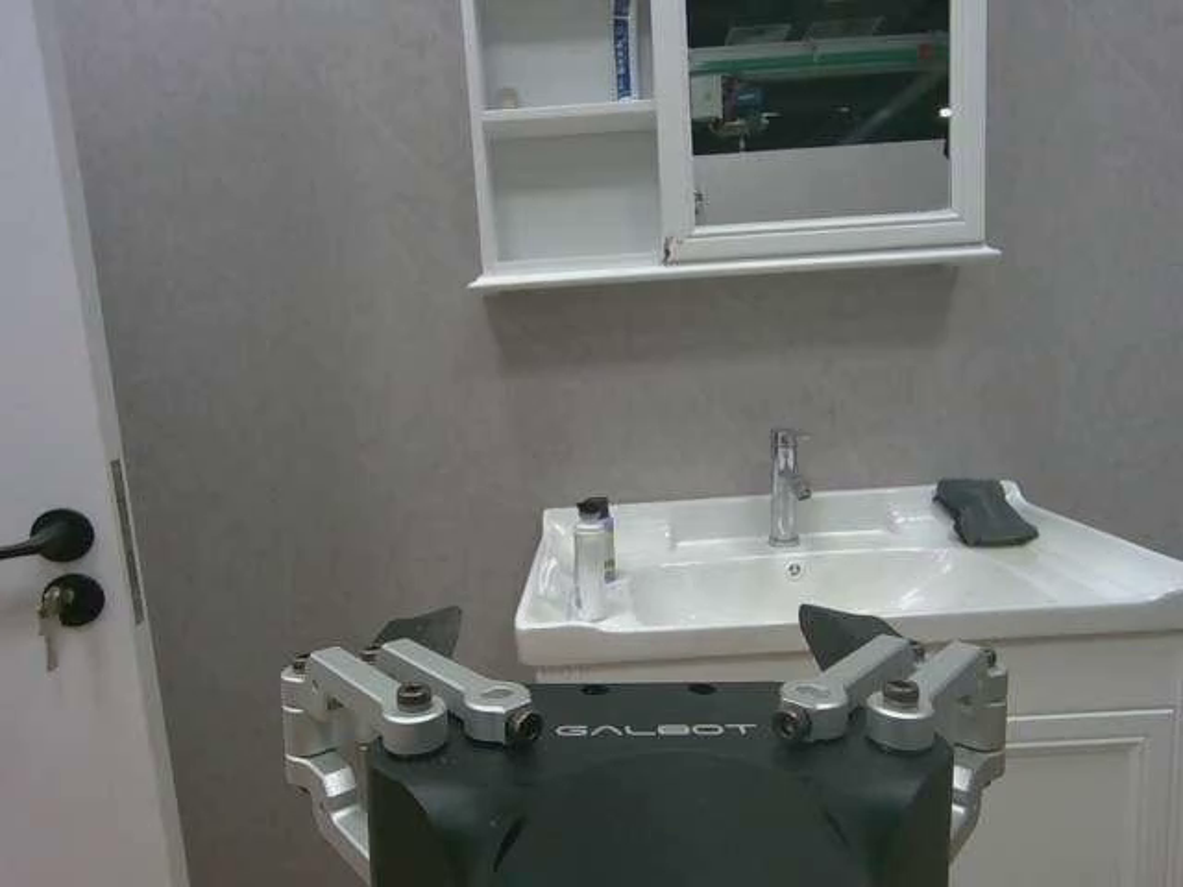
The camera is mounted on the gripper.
[request] Before I do anything, I need to know how wide the dark towel @ (987, 522) is. Tell me briefly.
[reply] The dark towel @ (987, 522) has a width of 13.7 centimeters.
